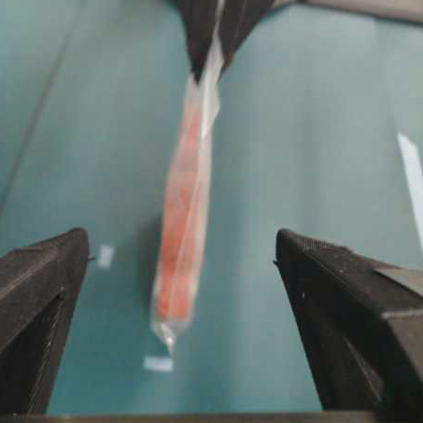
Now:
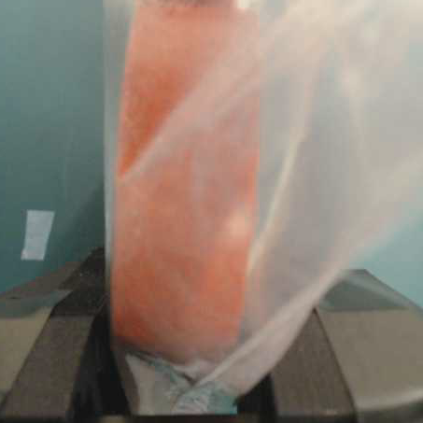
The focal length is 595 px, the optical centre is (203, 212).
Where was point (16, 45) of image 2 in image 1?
[99, 173]
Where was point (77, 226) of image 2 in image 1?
[126, 253]
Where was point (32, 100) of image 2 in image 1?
[106, 198]
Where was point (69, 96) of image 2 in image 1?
[123, 198]
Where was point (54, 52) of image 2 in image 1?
[117, 178]
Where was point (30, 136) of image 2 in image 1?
[105, 214]
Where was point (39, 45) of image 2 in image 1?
[110, 174]
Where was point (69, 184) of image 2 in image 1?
[122, 235]
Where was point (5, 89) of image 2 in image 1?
[94, 192]
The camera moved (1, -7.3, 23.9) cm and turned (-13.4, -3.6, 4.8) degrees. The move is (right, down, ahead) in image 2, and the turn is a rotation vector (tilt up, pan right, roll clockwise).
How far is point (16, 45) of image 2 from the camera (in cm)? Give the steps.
In image 1: (99, 173)
Lens distortion: small
Corrected for the turn = (99, 173) rotated by (13.4, 3.6, -4.8) degrees = (125, 37)
Disparity in x = 125 - 16 = 109 px
Pixels from centre = 125 - 203 = -78 px
Depth = (focal length * move right - pixels from centre * move ahead) / disparity = (595 * 1 - (-78) * 23.9) / 109 = (595 - (-1864.2)) / 109 = 2459.2 / 109 = 22.6 cm
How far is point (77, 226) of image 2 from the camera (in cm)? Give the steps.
In image 1: (126, 253)
Lens distortion: small
Corrected for the turn = (126, 253) rotated by (13.4, 3.6, -4.8) degrees = (161, 118)
Disparity in y = 118 - 226 = -108 px
Pixels from centre = 118 - 212 = -94 px
Depth = (focal length * move down - pixels from centre * move ahead) / disparity = (595 * (-7.3) - (-94) * 23.9) / (-108) = (-4343.5 - (-2246.6)) / (-108) = -2096.9 / (-108) = 19.4 cm
